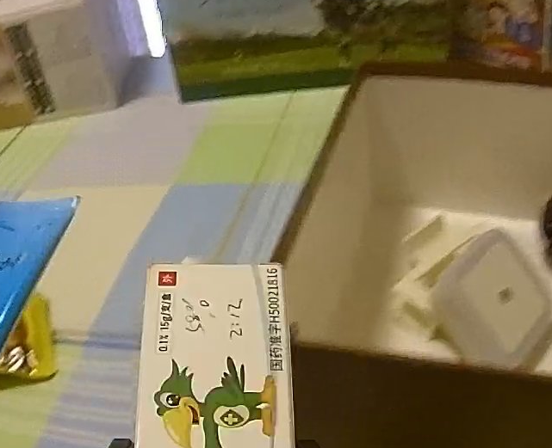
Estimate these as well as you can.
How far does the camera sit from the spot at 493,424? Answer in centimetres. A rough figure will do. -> 22cm
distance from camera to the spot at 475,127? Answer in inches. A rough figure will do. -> 16in
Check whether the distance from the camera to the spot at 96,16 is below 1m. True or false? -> true
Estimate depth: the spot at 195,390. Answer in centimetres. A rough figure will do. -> 14cm
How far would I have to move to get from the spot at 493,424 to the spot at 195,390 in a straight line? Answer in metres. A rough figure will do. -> 0.13m
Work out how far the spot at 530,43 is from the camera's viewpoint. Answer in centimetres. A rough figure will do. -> 59cm
